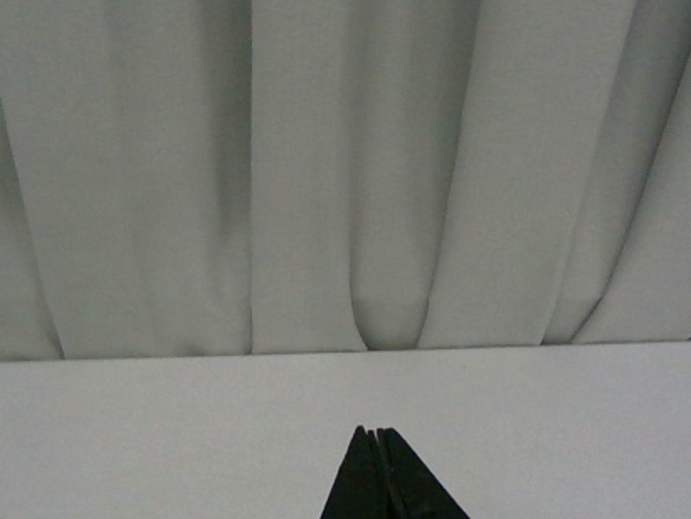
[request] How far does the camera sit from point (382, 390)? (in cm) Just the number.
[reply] 48.9
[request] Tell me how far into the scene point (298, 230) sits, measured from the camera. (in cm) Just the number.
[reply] 43.1
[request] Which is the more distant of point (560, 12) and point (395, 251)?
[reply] point (395, 251)
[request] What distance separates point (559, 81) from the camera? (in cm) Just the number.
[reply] 38.0
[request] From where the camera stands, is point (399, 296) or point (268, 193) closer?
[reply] point (268, 193)
